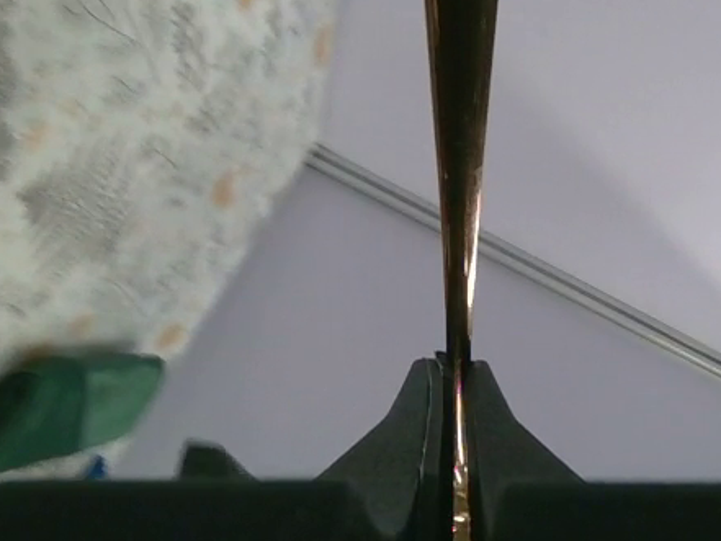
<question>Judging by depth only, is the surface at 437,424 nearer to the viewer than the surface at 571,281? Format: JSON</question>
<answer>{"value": true}</answer>
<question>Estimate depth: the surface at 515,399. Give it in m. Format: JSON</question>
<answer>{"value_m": 0.981}</answer>
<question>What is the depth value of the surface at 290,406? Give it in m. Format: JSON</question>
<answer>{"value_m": 0.946}</answer>
